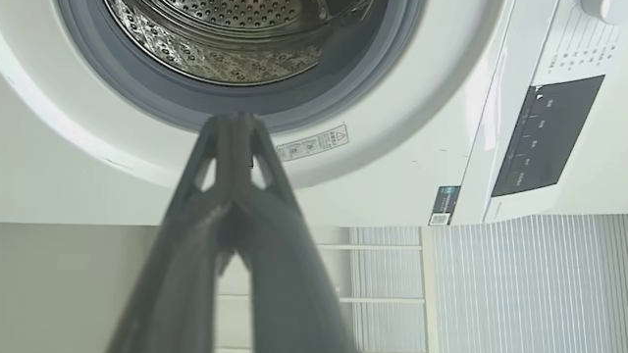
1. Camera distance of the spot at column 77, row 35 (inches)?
Roughly 17.1 in.
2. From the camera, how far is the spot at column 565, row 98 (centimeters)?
It's 52.8 cm away.
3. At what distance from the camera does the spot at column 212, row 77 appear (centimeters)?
Looks like 53.4 cm.
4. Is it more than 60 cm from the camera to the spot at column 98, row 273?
yes
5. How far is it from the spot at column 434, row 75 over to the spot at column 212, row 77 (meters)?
The distance is about 0.238 m.
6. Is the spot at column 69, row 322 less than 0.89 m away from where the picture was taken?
no
